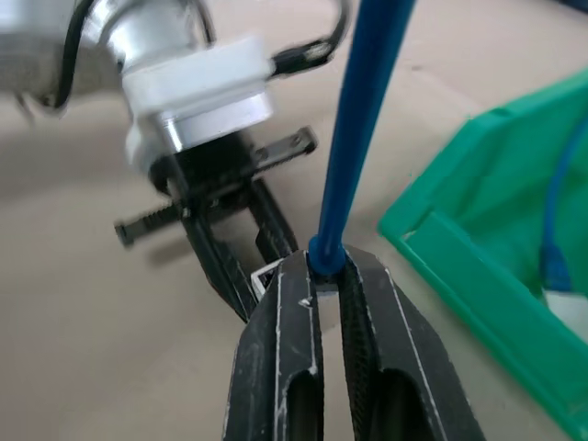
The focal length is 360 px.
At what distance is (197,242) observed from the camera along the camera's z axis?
165 millimetres

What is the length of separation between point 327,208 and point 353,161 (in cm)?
1.2

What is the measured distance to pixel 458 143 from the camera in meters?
0.146

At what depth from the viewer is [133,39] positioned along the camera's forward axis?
0.557ft

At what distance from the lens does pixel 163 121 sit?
0.129m

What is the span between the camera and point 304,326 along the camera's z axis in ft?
0.211

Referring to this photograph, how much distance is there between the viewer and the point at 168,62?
0.414ft

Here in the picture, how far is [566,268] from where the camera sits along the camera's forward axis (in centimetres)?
18.1

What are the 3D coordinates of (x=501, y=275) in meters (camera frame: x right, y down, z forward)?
(0.087, 0.022, 0.146)

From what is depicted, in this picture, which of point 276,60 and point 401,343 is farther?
point 276,60

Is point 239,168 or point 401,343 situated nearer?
point 401,343

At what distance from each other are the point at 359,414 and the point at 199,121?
0.353ft

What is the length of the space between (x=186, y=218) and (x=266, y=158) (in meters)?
0.047

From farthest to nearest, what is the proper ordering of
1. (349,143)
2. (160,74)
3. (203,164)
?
1. (203,164)
2. (160,74)
3. (349,143)

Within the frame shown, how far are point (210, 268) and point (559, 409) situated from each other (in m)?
0.145

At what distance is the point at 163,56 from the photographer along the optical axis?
0.545 feet

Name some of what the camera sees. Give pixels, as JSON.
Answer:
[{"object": "blue cable", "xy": [362, 119]}]

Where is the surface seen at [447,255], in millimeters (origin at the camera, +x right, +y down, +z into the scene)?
(70, 16, 158)
